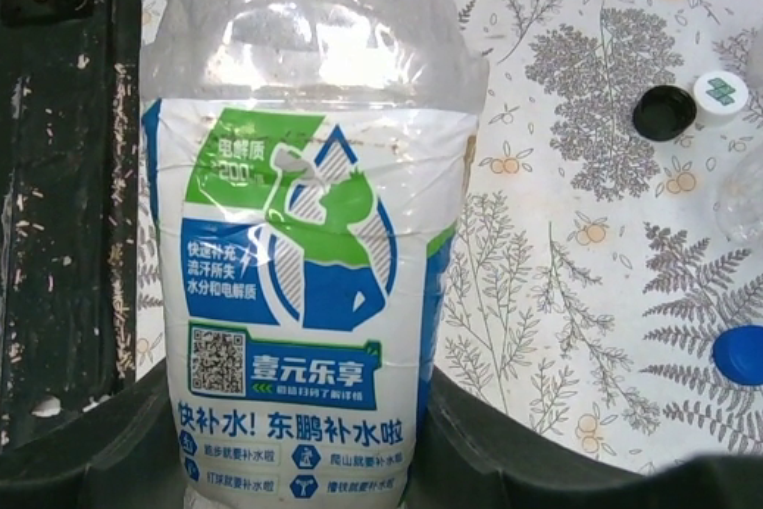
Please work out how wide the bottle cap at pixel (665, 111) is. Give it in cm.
3.3 centimetres
